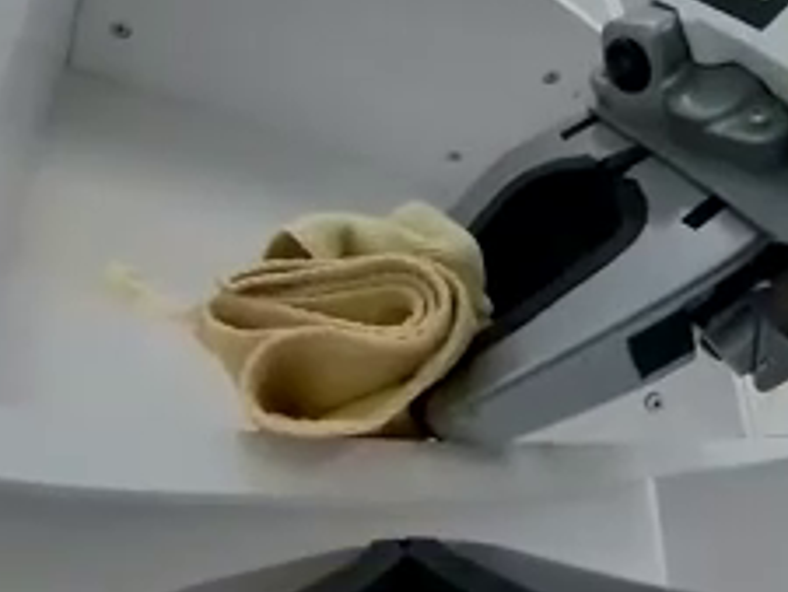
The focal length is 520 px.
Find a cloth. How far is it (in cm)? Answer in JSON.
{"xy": [344, 320], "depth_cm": 13.1}
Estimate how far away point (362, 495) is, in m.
0.127
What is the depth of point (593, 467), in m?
0.181
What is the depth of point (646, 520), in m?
0.572
